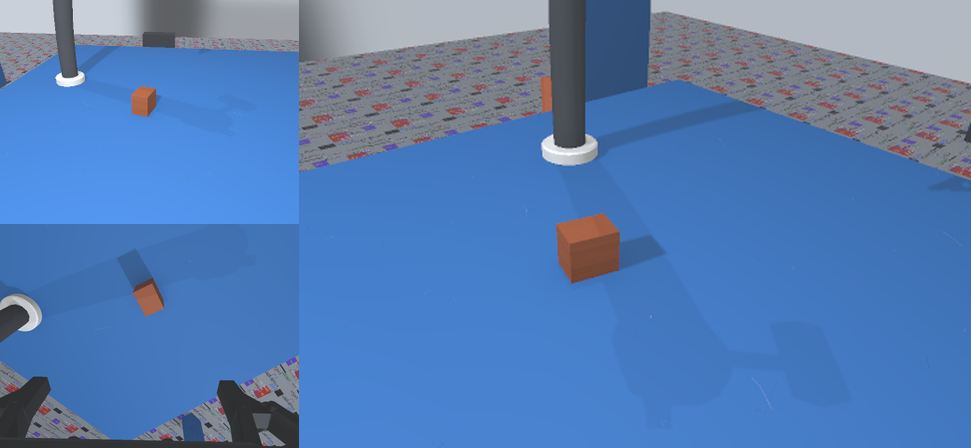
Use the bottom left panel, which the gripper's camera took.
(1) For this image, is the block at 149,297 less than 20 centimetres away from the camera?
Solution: No.
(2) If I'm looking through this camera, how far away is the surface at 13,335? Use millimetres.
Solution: 509 millimetres.
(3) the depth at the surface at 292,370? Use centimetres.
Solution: 155 centimetres.
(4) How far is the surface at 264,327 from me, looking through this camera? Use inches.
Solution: 18 inches.
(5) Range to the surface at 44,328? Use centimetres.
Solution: 50 centimetres.
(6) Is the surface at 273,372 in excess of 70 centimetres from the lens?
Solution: Yes.
